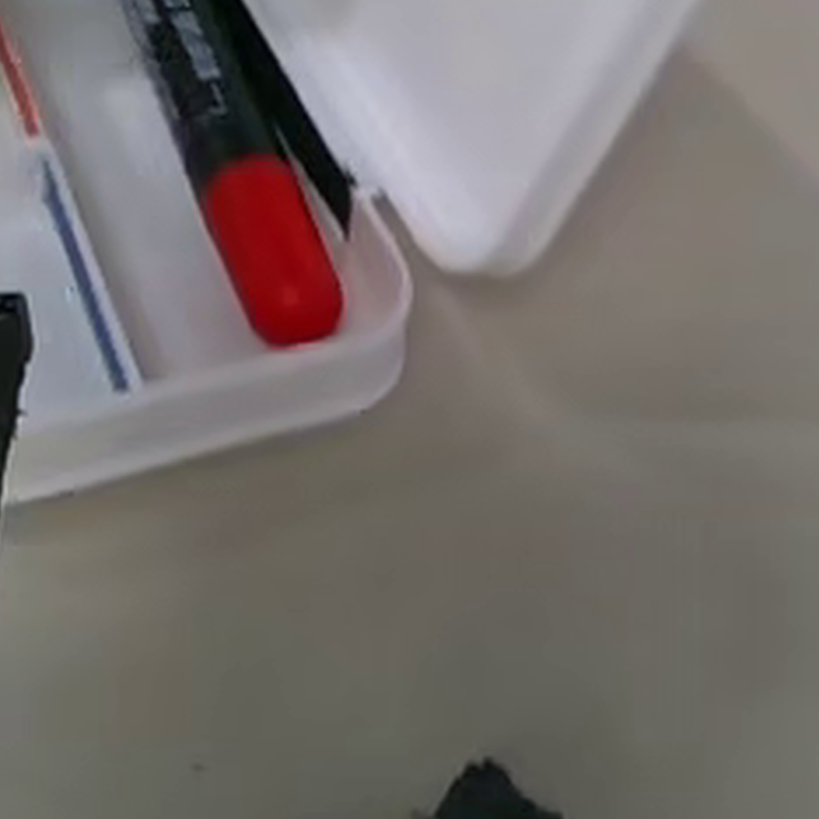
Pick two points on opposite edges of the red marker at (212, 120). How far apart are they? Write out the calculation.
Real size: about 1.4 cm
Edges: (177, 135), (255, 103)
Apparent size = sqrt((255 - 177)^2 + (135 - 103)^2) = 84 px
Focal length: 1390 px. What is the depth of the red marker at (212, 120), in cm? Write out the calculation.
Depth = focal length * real size / apparent size = 1390 * 1.4 / 84 = 23.2 cm
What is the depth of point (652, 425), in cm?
22.3
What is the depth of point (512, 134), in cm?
21.3
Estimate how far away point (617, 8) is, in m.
0.20
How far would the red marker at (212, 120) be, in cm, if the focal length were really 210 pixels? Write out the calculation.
Depth = focal length * real size / apparent size = 210 * 1.4 / 84 = 3.5 cm
